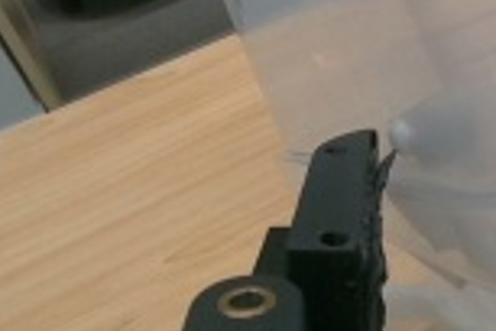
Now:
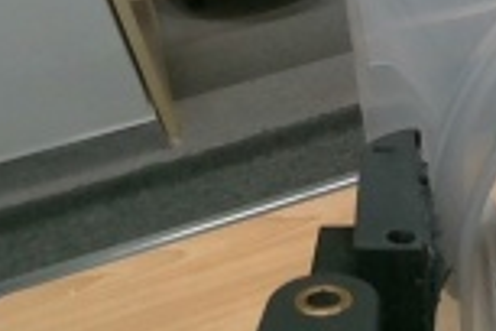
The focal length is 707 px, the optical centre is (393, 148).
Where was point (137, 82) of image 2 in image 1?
[20, 81]
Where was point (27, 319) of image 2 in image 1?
out of view
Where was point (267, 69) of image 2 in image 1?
[154, 56]
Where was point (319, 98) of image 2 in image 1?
hidden
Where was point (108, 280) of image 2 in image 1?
out of view
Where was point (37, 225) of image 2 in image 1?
out of view
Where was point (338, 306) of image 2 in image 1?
on the gripper
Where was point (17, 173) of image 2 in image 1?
out of view
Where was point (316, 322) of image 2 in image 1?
on the gripper
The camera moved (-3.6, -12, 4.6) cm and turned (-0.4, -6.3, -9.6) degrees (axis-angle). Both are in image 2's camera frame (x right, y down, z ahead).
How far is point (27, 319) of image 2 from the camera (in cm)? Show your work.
Match in image 1: out of view, so can't triangulate
Estimated depth ≈ 41.1 cm
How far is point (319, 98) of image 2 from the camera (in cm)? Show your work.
Match in image 1: hidden, so can't triangulate
Estimated depth ≈ 157.8 cm
